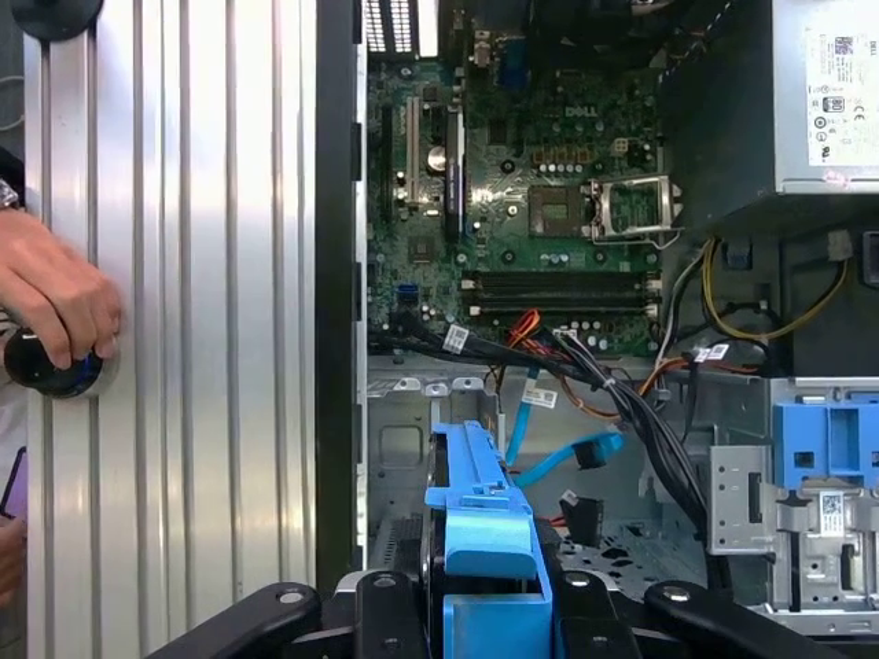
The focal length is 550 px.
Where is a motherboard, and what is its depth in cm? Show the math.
Pixel: (519, 192)
Edge pixels: (519, 315), (521, 39)
Size in pixels = √((521 - 519)² + (315 - 39)²) = 276 px
Actual size ≈ 21.1 cm
Distance = focal length · actual size / size in pixels = 550 · 21.1 / 276 = 42.0 cm
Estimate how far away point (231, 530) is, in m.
0.461
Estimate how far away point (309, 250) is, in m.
0.467
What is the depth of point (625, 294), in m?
0.437
